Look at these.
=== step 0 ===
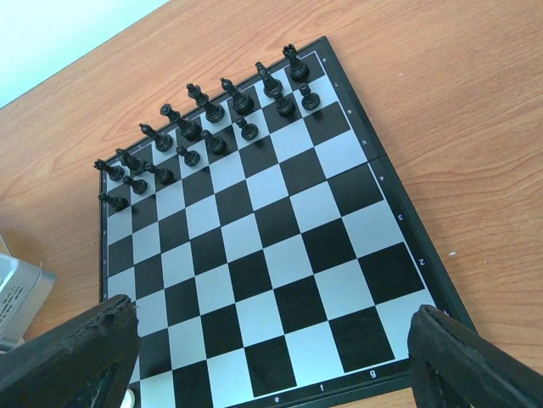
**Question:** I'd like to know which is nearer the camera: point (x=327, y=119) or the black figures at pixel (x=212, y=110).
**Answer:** Point (x=327, y=119)

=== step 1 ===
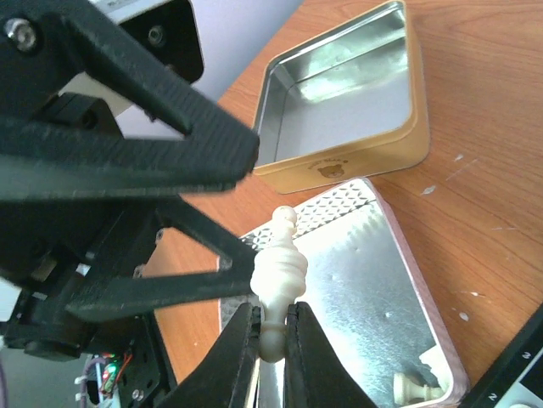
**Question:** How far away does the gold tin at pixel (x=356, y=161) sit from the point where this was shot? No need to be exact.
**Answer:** 318 mm

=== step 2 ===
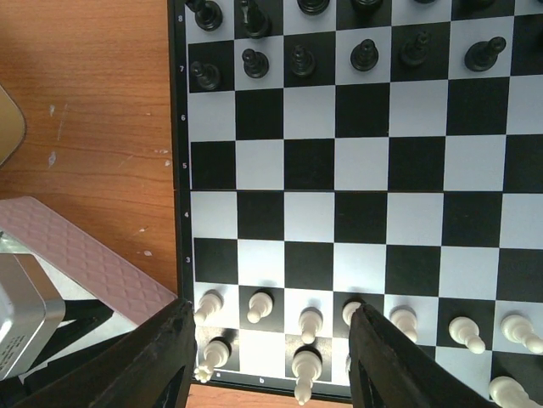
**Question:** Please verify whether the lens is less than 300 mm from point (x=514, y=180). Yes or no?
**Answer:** Yes

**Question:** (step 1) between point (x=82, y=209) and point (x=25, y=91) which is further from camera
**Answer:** Point (x=82, y=209)

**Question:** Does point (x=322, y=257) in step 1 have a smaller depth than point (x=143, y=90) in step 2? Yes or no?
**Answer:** No

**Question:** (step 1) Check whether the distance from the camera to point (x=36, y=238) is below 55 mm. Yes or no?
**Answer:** No

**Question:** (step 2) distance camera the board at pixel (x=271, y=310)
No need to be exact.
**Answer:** 222 mm

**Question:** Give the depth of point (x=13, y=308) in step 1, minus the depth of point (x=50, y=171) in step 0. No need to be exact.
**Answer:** -119 mm

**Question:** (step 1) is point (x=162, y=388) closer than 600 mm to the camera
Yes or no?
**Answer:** Yes

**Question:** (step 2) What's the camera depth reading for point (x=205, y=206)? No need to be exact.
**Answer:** 224 mm

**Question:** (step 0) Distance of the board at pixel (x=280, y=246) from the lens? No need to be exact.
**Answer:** 247 mm

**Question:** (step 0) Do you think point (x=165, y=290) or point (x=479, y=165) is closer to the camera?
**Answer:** Point (x=479, y=165)

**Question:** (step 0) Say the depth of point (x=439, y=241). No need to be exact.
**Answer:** 218 mm

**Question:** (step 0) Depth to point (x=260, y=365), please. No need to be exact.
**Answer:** 221 mm

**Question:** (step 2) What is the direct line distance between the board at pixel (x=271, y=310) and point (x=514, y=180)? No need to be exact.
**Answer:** 165 mm

